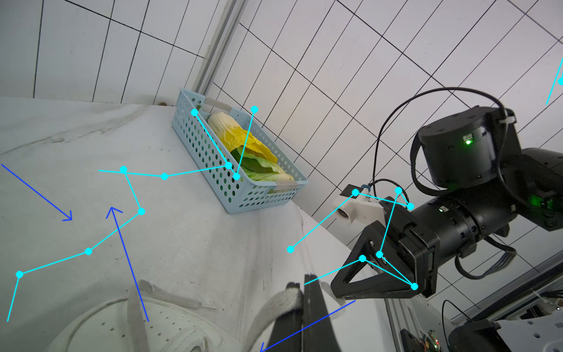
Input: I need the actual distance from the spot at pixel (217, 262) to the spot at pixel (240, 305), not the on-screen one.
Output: The distance is about 5.9 centimeters.
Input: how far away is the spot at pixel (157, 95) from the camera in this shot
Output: Around 47.5 centimeters.
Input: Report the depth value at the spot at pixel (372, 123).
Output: Around 50.2 centimeters.
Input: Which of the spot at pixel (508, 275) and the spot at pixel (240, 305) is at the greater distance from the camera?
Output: Probably the spot at pixel (508, 275).
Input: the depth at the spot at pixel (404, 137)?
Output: It's roughly 49.4 centimeters from the lens.
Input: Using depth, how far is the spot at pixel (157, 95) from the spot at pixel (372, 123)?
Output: That's roughly 53.3 centimeters.
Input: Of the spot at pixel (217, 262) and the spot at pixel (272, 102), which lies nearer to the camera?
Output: the spot at pixel (217, 262)
